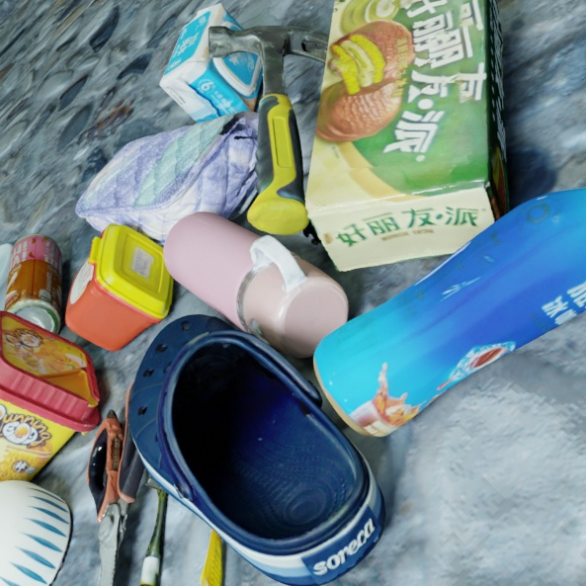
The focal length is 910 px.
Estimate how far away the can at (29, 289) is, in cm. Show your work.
Opposite edges: (38, 234), (34, 323)
True span across the line of sight ~ 9.5 cm
Span in the image = sqrt((38 - 34)**2 + (323 - 234)**2) = 89 px
Distance from the camera = focal length * true span / span in the image = 910 * 9.5 / 89 = 97.1 cm
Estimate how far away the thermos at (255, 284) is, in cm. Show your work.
Opposite edges: (173, 226), (330, 333)
True span across the line of sight ~ 13.7 cm
Span in the image = sqrt((330 - 173)**2 + (333 - 226)**2) = 190 px
Distance from the camera = focal length * true span / span in the image = 910 * 13.7 / 190 = 65.6 cm
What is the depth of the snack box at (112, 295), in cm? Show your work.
Opposite edges: (149, 238), (96, 345)
True span across the line of sight ~ 10.6 cm
Span in the image = sqrt((149 - 96)**2 + (345 - 238)**2) = 119 px
Distance from the camera = focal length * true span / span in the image = 910 * 10.6 / 119 = 81.1 cm
